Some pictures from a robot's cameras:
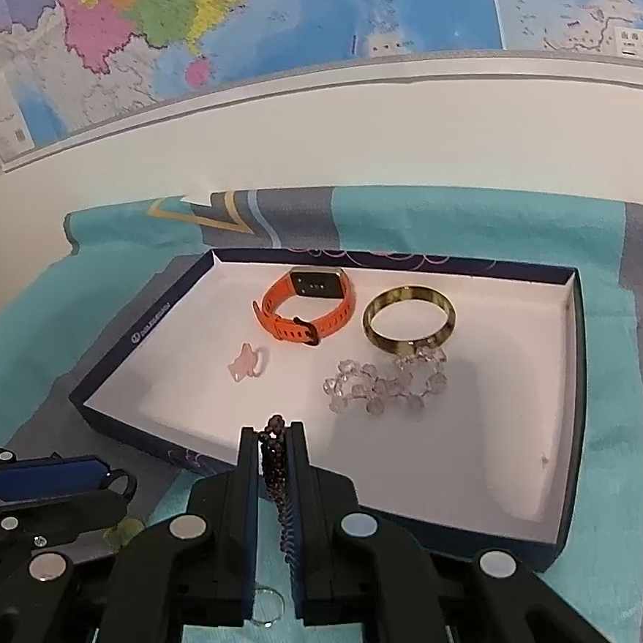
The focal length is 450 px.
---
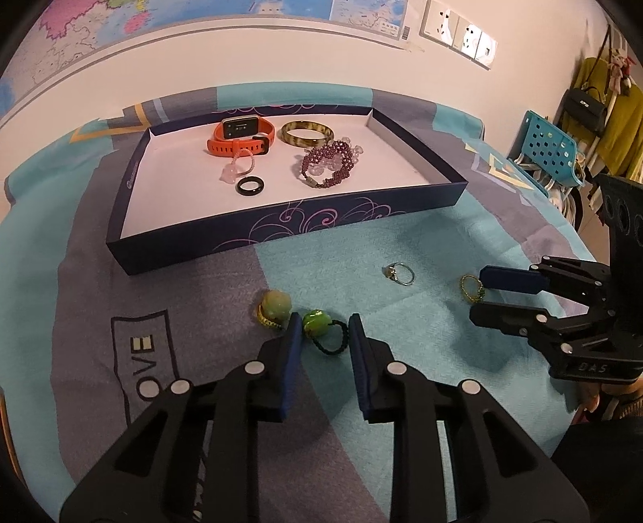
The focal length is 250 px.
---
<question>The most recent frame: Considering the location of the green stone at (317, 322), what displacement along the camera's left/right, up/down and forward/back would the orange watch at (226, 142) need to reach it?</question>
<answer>3.5 inches to the right, then 5.6 inches down, then 3.2 inches back.</answer>
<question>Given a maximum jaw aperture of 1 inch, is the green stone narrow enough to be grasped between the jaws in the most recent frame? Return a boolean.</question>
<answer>True</answer>
